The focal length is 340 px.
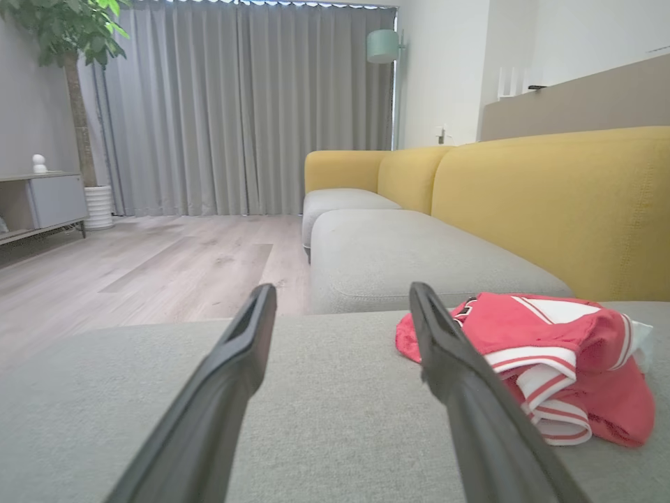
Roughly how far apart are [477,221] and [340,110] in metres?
2.728

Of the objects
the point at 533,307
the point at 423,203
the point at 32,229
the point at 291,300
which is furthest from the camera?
the point at 32,229

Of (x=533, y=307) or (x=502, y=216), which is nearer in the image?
(x=533, y=307)

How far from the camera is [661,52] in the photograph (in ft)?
3.643

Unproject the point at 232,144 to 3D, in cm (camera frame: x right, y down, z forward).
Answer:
(-104.5, -109.0, 355.3)

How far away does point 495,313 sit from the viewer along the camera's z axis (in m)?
0.315

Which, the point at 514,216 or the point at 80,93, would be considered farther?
the point at 80,93

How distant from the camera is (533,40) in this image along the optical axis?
5.835ft

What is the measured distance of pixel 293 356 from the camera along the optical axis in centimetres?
37.6

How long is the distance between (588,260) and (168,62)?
384.0 centimetres

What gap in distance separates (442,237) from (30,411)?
992 mm

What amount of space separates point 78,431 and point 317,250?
86.4 cm

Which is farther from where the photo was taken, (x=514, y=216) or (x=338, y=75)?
(x=338, y=75)

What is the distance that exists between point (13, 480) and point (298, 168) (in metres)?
3.605

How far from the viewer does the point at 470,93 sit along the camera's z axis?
76.61 inches

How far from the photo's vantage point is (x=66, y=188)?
238.8 cm

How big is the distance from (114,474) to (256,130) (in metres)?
3.653

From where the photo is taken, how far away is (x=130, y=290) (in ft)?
5.197

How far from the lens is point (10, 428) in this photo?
26.7 cm

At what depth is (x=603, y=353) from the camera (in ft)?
0.755

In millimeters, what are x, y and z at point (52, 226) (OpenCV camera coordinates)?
(-1872, -165, 2245)

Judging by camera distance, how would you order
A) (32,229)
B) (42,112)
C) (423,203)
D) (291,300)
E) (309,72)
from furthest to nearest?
(309,72)
(42,112)
(32,229)
(423,203)
(291,300)

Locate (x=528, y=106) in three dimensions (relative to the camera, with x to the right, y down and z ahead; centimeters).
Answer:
(84.3, -63.2, 147.6)
